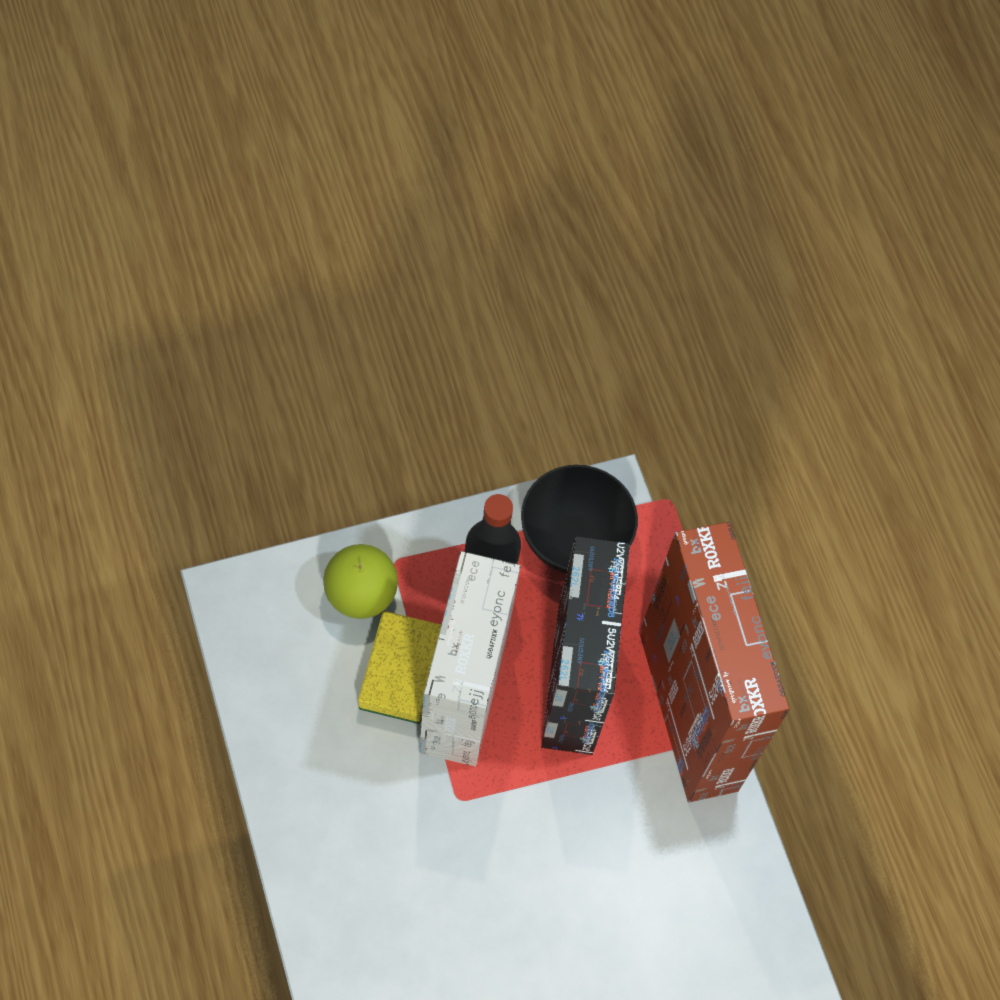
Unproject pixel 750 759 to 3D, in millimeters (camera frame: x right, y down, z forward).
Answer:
(260, 269, 1926)

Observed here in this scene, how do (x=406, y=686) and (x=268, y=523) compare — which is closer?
(x=406, y=686)

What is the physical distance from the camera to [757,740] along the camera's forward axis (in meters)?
1.864

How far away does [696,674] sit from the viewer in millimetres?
1884

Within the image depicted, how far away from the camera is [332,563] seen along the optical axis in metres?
2.060

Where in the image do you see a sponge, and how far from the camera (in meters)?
[399, 667], 2.045 meters

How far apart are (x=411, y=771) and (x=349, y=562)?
0.784 ft

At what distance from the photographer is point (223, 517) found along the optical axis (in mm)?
2799

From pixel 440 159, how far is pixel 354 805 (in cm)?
141.8

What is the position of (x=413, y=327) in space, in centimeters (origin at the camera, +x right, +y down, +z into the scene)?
(-13.8, -27.5, 296.1)

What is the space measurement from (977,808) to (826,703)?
0.260 meters

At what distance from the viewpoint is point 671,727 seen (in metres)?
2.040

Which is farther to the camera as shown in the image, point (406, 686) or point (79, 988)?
point (79, 988)

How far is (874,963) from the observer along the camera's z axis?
8.438ft

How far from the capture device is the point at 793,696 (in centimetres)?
273.3

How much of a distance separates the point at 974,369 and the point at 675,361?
1.593 feet

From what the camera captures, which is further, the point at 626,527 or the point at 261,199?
the point at 261,199

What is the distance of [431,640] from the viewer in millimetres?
2061
